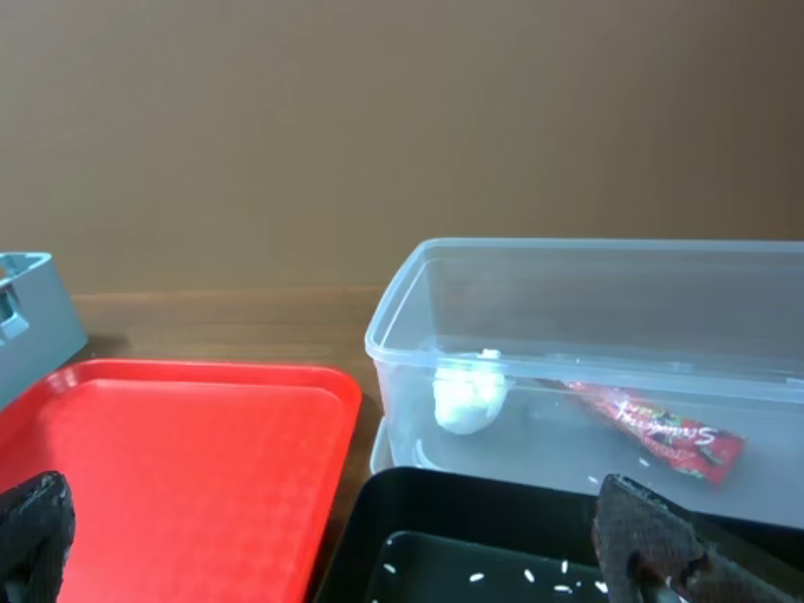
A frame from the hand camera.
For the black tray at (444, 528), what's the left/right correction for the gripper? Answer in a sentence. Compared with the fingertips, the black tray sits off to the side by 6.1 centimeters right.
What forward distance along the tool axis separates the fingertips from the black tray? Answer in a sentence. For the fingertips to be even with the black tray, the arm must advance 14.9 centimeters.
